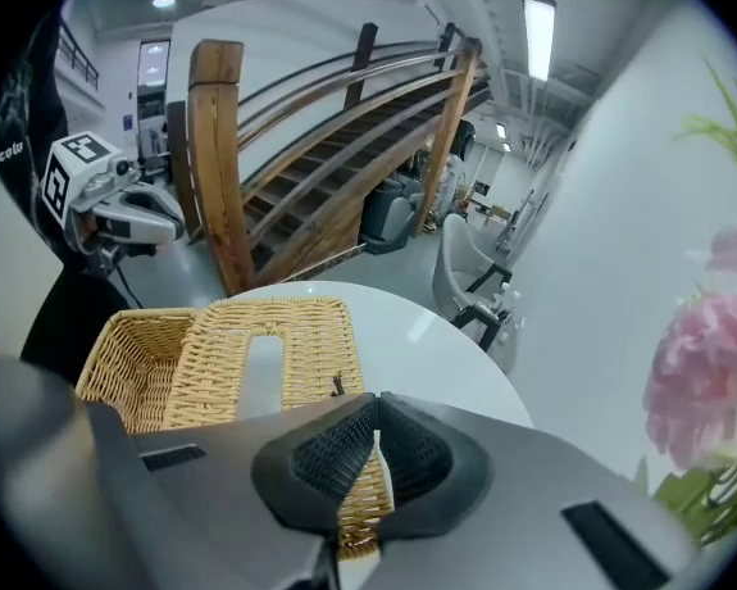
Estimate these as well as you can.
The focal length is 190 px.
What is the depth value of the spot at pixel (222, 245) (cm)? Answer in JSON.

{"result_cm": 69.2}

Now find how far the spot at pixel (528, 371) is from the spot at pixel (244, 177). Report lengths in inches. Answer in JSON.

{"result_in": 105.6}

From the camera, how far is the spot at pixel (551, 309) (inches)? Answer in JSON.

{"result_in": 24.3}

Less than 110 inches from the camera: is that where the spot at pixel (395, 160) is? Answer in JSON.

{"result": true}

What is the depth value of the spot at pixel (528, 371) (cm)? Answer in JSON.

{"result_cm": 54.0}

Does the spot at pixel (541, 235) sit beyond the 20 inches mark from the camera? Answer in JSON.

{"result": true}

